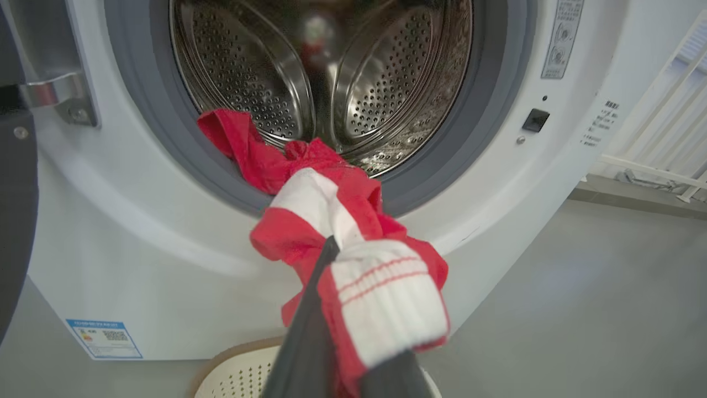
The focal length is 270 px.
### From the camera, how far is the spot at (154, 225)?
24.8 centimeters.

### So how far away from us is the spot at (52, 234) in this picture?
It's roughly 22.0 centimeters from the lens.

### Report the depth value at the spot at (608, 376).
About 53.1 centimeters.

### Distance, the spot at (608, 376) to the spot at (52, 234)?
The distance is about 92.7 centimeters.

